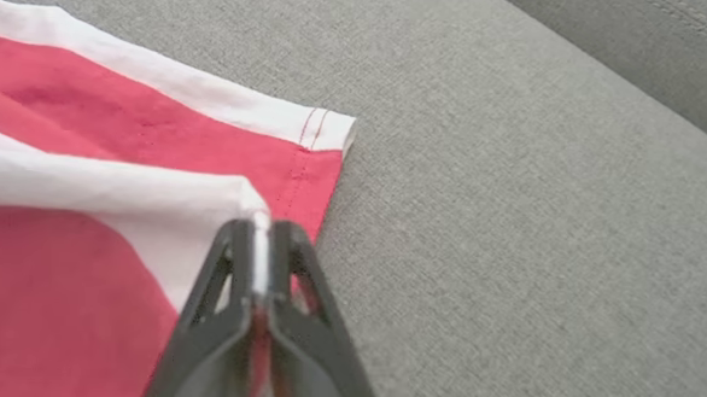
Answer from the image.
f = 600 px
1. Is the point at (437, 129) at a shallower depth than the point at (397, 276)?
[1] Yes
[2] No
[2] No
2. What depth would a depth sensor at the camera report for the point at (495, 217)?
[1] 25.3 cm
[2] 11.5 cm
[1] 25.3 cm
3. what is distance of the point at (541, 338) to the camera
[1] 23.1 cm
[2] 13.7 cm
[1] 23.1 cm
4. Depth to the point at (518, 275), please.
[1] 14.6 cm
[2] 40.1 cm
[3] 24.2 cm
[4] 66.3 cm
[3] 24.2 cm
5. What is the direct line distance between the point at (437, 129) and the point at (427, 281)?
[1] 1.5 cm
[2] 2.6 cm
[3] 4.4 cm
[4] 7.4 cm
[4] 7.4 cm
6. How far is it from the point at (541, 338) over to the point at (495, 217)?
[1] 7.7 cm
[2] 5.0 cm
[2] 5.0 cm
